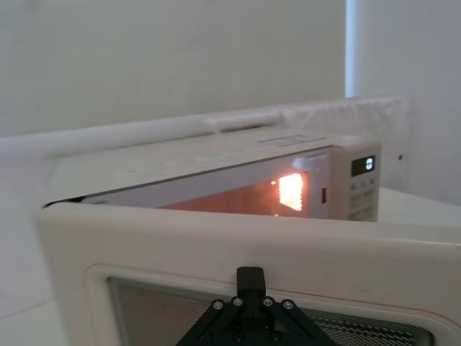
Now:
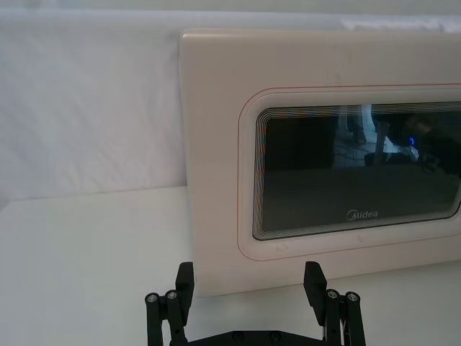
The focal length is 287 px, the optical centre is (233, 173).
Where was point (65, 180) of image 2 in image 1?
out of view
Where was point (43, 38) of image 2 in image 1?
out of view
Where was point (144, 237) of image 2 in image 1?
out of view
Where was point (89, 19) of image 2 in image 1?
out of view
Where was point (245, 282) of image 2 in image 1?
out of view
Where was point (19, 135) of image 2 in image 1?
out of view
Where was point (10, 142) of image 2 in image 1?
out of view
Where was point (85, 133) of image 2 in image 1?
out of view
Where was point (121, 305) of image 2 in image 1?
out of view
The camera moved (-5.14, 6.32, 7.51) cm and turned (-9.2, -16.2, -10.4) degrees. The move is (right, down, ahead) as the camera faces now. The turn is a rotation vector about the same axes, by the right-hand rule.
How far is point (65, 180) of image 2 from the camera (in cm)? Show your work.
Same point in image 1: out of view, so can't triangulate
Depth by eye ~ 50.1 cm
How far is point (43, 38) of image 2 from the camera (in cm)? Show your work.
Same point in image 1: out of view, so can't triangulate
Depth by eye ~ 40.6 cm
